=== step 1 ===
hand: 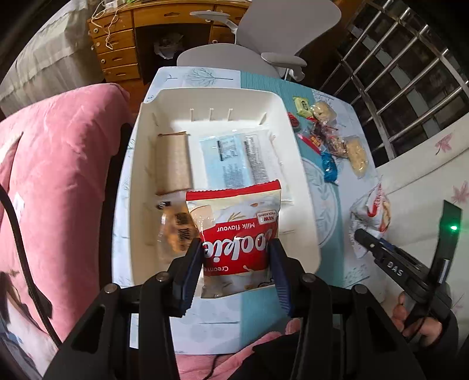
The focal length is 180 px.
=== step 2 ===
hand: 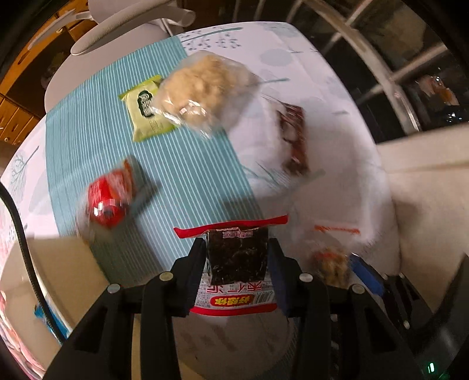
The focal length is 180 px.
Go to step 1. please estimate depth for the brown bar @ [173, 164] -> 295 millimeters
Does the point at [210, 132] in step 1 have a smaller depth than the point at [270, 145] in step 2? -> no
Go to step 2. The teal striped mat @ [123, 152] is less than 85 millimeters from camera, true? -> no
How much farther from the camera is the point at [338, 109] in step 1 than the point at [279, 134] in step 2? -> 303 millimeters
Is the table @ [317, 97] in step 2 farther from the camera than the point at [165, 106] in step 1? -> no
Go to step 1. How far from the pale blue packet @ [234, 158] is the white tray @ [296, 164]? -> 100 millimeters
